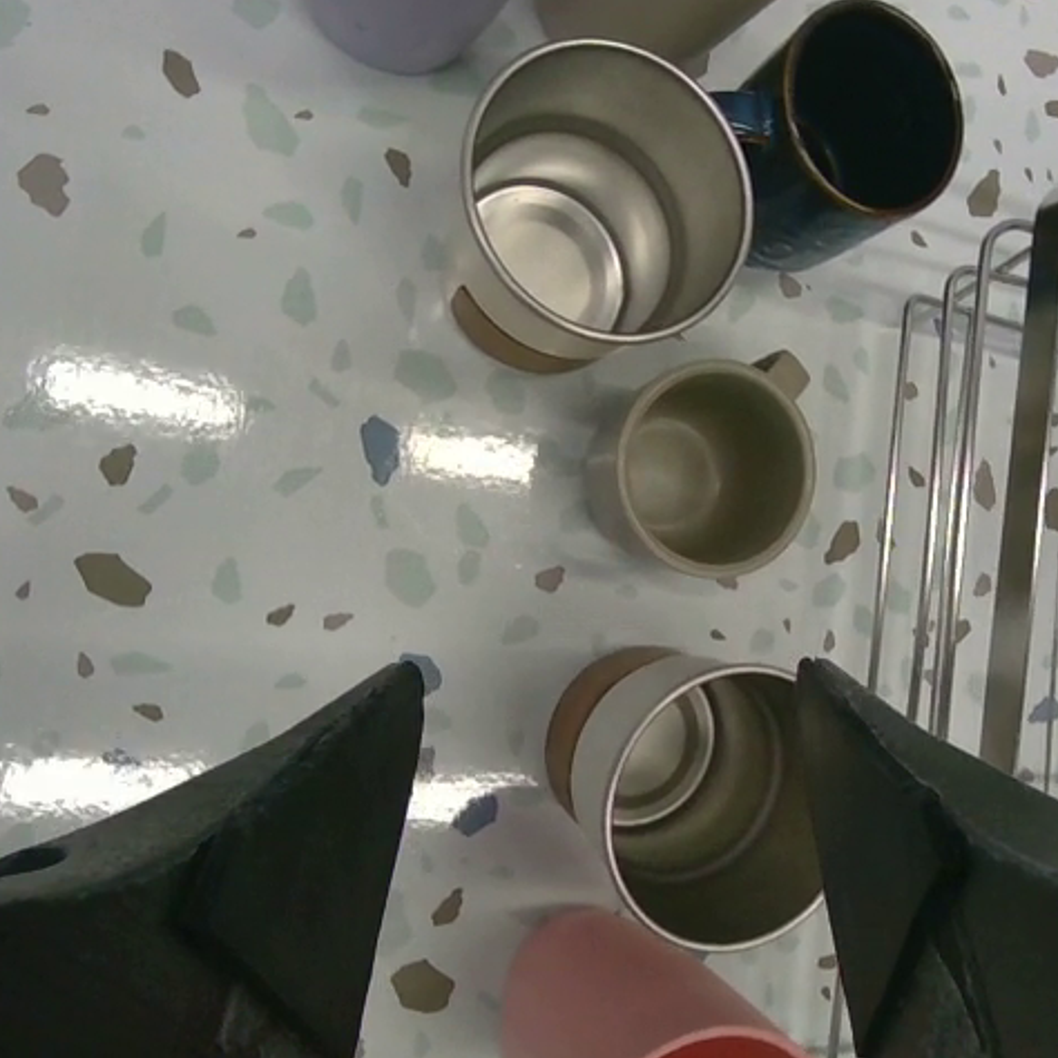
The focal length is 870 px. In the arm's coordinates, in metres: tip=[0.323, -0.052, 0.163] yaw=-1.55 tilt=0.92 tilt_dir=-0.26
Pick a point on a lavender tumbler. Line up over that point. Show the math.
Lavender tumbler: at (405, 32)
Where the gripper would land: (469, 616)
Error right in the image: about -0.028 m
Error up in the image: about 0.168 m
Image right, in the arm's axes = (cos(yaw), sin(yaw)) = (cos(-1.55), sin(-1.55)) = (0.021, -1.000)
Image up, in the arm's axes = (-sin(yaw), cos(yaw)) = (1.000, 0.021)
Move = error right * image right + error up * image up = -0.028 * (0.021, -1.000) + 0.168 * (1.000, 0.021) = (0.167, 0.032) m
New position = tip + move = (0.323, -0.052) + (0.167, 0.032) = (0.490, -0.020) m
Distance to move = sqrt(0.167^2 + 0.032^2) = 0.170 m
Lined up before the move (within 0.02 m)? 0.170 >= 0.02, so no
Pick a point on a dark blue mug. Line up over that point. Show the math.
Dark blue mug: at (847, 121)
Where the gripper would land: (469, 616)
Error right in the image: about 0.112 m
Error up in the image: about 0.164 m
Image right, in the arm's axes = (cos(yaw), sin(yaw)) = (cos(-1.55), sin(-1.55)) = (0.021, -1.000)
Image up, in the arm's axes = (-sin(yaw), cos(yaw)) = (1.000, 0.021)
Move = error right * image right + error up * image up = 0.112 * (0.021, -1.000) + 0.164 * (1.000, 0.021) = (0.166, -0.109) m
New position = tip + move = (0.323, -0.052) + (0.166, -0.109) = (0.489, -0.161) m
Distance to move = sqrt(0.166^2 + (-0.109)^2) = 0.199 m
Lined up before the move (within 0.02 m)? 0.199 >= 0.02, so no
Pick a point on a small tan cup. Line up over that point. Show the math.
Small tan cup: at (701, 474)
Where the gripper would land: (469, 616)
Error right in the image: about 0.079 m
Error up in the image: about 0.049 m
Image right, in the arm's axes = (cos(yaw), sin(yaw)) = (cos(-1.55), sin(-1.55)) = (0.021, -1.000)
Image up, in the arm's axes = (-sin(yaw), cos(yaw)) = (1.000, 0.021)
Move = error right * image right + error up * image up = 0.079 * (0.021, -1.000) + 0.049 * (1.000, 0.021) = (0.051, -0.078) m
New position = tip + move = (0.323, -0.052) + (0.051, -0.078) = (0.374, -0.130) m
Distance to move = sqrt(0.051^2 + (-0.078)^2) = 0.093 m
Lined up before the move (within 0.02 m)? 0.093 >= 0.02, so no
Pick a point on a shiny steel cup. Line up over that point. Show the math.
Shiny steel cup: at (608, 206)
Where the gripper would land: (469, 616)
Error right in the image: about 0.041 m
Error up in the image: about 0.137 m
Image right, in the arm's axes = (cos(yaw), sin(yaw)) = (cos(-1.55), sin(-1.55)) = (0.021, -1.000)
Image up, in the arm's axes = (-sin(yaw), cos(yaw)) = (1.000, 0.021)
Move = error right * image right + error up * image up = 0.041 * (0.021, -1.000) + 0.137 * (1.000, 0.021) = (0.138, -0.038) m
New position = tip + move = (0.323, -0.052) + (0.138, -0.038) = (0.461, -0.090) m
Distance to move = sqrt(0.138^2 + (-0.038)^2) = 0.143 m
Lined up before the move (within 0.02 m)? 0.143 >= 0.02, so no
